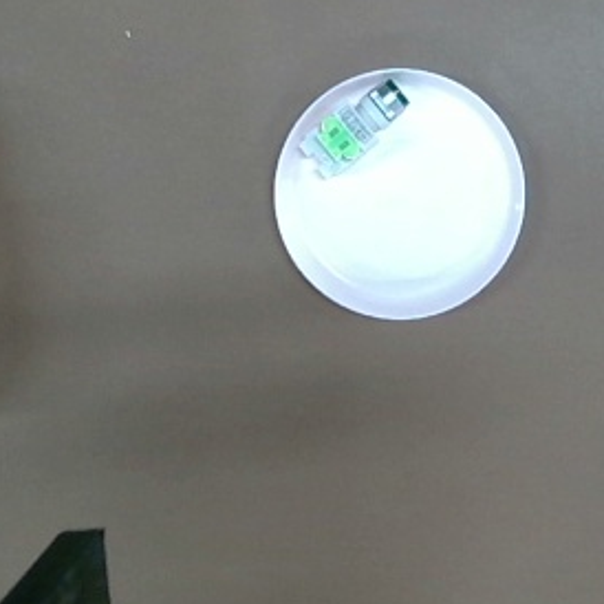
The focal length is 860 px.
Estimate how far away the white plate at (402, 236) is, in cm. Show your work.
Actual size ≈ 18.6 cm
Edges: (398, 69), (398, 318)
Size in pixels = 318 − 69 = 249 px
Distance = focal length × actual size ÷ size in pixels = 860 × 18.6 ÷ 249 = 64.2 cm
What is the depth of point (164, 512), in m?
0.672
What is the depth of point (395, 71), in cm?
63.2
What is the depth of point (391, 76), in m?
0.631
